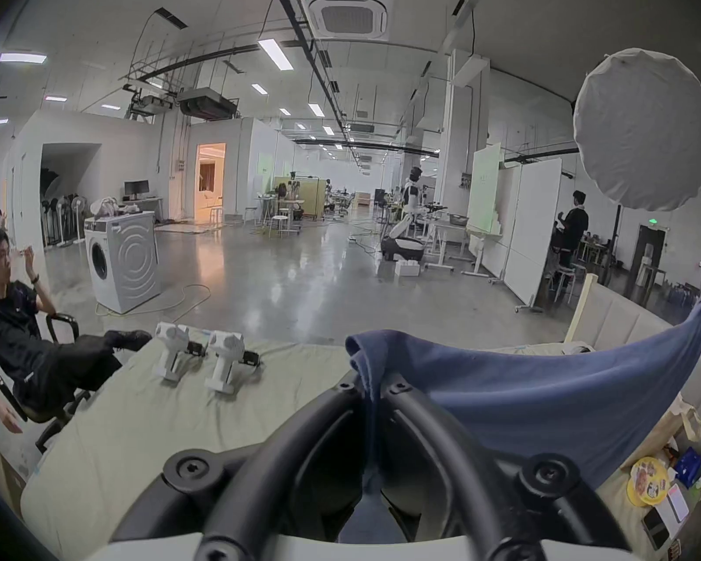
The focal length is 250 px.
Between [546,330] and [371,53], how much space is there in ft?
21.12

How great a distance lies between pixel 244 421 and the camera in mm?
583

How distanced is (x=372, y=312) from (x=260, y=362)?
62.80 inches

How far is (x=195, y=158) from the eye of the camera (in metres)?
5.50

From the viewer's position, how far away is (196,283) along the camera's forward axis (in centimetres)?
255.5

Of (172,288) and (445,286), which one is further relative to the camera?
(445,286)

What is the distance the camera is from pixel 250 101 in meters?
5.33

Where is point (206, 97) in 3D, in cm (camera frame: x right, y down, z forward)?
(-344.3, -408.4, 407.5)

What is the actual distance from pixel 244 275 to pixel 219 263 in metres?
0.65

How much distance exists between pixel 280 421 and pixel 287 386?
0.14m

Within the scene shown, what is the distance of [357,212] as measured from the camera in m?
6.42

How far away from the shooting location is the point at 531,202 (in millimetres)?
2389

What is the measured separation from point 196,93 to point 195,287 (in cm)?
484.7

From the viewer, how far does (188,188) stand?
572.3 cm

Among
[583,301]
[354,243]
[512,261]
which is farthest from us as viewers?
[354,243]

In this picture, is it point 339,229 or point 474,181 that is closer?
point 474,181

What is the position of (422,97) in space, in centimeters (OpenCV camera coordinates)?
(180.3, -477.0, 514.6)

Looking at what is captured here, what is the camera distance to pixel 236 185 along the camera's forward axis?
19.251 feet

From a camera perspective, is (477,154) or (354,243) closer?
(477,154)

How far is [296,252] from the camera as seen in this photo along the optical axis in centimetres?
412.9

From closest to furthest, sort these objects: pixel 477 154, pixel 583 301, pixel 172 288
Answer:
1. pixel 583 301
2. pixel 172 288
3. pixel 477 154

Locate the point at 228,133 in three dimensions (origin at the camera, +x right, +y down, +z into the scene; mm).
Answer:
(-3342, -3816, 5397)

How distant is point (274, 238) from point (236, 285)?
2.49m
